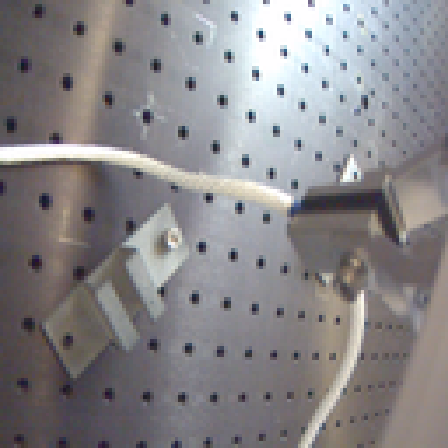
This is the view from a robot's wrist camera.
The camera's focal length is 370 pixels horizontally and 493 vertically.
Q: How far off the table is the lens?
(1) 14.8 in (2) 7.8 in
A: (2) 7.8 in
